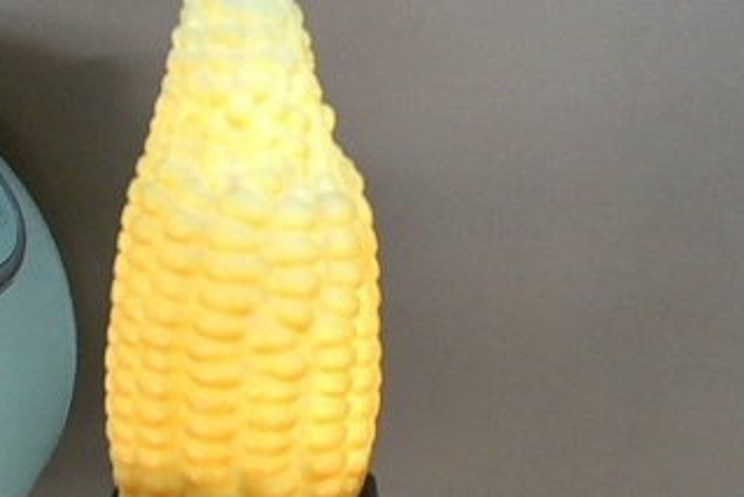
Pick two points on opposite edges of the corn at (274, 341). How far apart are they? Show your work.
Physical size ~ 3.9 cm
Edges: (108, 341), (376, 341)
Size in pixels = 376 - 108 = 268 px
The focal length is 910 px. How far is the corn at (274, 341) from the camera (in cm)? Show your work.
Distance = focal length * physical size / size in pixels = 910 * 3.9 / 268 = 13.2 cm
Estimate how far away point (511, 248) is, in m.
0.374
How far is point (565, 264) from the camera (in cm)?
37.5
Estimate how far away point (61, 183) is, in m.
0.377
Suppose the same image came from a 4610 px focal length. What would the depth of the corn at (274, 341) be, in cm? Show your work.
Distance = focal length * physical size / size in pixels = 4610 * 3.9 / 268 = 67.1 cm
